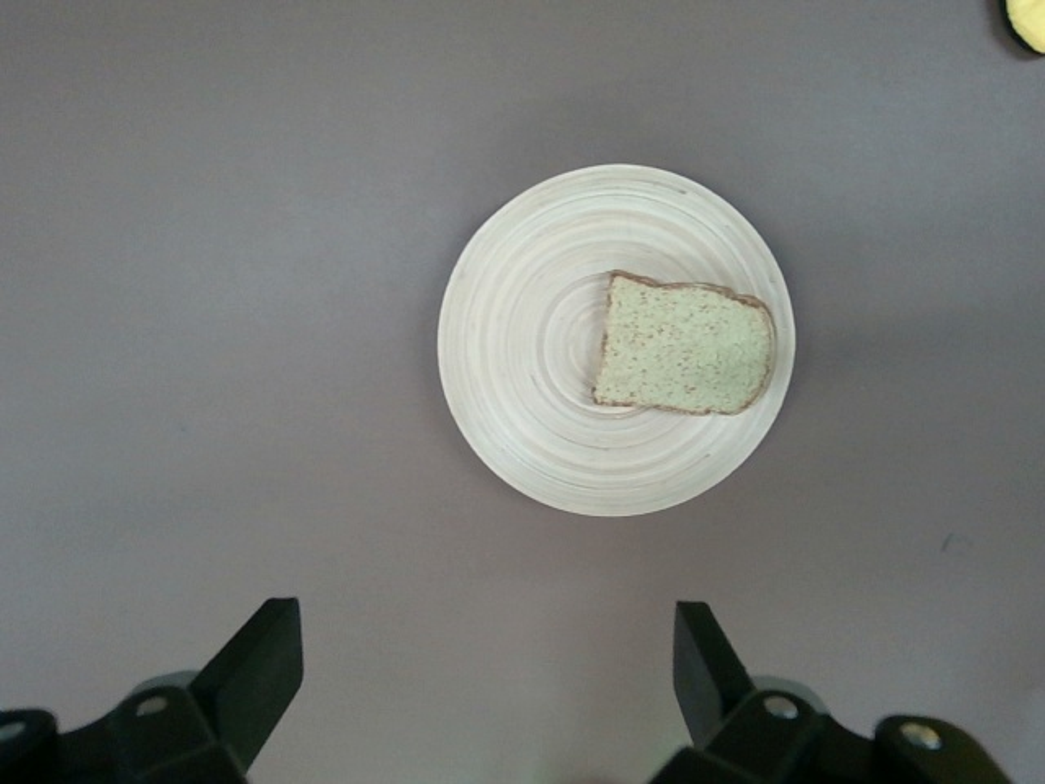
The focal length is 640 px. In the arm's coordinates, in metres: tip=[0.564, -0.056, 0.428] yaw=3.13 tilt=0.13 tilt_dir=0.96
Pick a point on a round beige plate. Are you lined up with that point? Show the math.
Round beige plate: pixel (524, 302)
Where the gripper would land: (550, 376)
Error right in the picture ≈ -0.022 m
Error up in the picture ≈ 0.068 m
Picture right, in the arm's axes = (cos(yaw), sin(yaw)) = (cos(3.13), sin(3.13)) = (-1.000, 0.012)
Picture up, in the arm's axes = (-sin(yaw), cos(yaw)) = (-0.012, -1.000)
Move = error right × picture right + error up × picture up = -0.022 × (-1.000, 0.012) + 0.068 × (-0.012, -1.000) = (0.021, -0.068) m
Goal = tip + move = (0.564, -0.056) + (0.021, -0.068) = (0.585, -0.124) m
Distance to move = √(0.021² + (-0.068)²) = 0.071 m
Lined up (within 0.02 m)? 0.071 ≥ 0.02, so no
